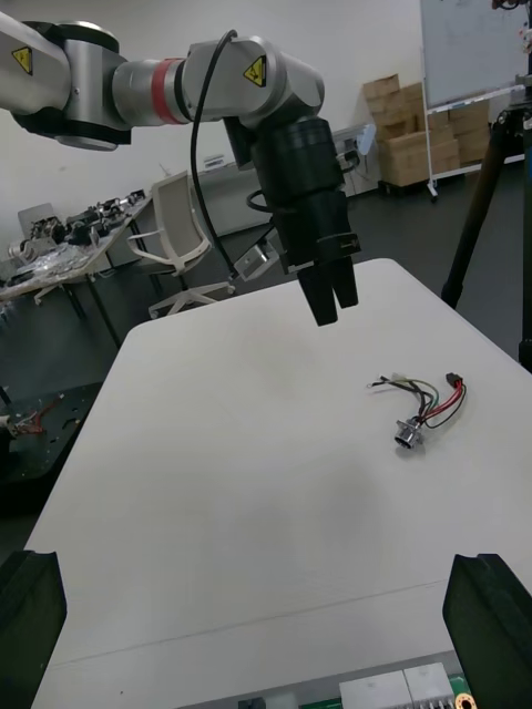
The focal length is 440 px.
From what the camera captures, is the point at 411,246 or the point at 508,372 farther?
the point at 411,246

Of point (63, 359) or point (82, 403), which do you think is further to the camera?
point (63, 359)

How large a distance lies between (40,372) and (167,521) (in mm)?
2907

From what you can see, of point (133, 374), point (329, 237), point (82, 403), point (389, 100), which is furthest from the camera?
point (389, 100)

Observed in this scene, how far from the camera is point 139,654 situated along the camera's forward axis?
0.400 metres

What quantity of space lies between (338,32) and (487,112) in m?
1.650

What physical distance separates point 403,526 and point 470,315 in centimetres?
213.1

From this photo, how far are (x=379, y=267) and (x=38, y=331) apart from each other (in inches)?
143.25

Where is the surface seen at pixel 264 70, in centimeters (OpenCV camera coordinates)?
(0.4, -26.2, 39.5)

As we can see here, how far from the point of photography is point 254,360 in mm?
861

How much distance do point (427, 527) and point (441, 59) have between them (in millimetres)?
4474

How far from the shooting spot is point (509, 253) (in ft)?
9.366

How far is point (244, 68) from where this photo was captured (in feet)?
1.310

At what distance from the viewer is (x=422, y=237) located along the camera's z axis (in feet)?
11.190

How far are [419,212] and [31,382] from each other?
356.6 centimetres

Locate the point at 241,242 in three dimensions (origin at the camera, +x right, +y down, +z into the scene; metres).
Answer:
(-0.203, -1.228, 4.706)

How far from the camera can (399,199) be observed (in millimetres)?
4602

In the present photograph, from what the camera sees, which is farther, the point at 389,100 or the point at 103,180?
the point at 103,180

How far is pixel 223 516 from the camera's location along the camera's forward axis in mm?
523

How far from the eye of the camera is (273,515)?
50.5 centimetres

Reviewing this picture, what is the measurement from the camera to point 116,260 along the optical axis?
513.7cm

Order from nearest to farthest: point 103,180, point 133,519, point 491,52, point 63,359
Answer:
point 133,519
point 63,359
point 491,52
point 103,180

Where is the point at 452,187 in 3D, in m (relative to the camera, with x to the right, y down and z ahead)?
(1.986, -1.732, 4.455)
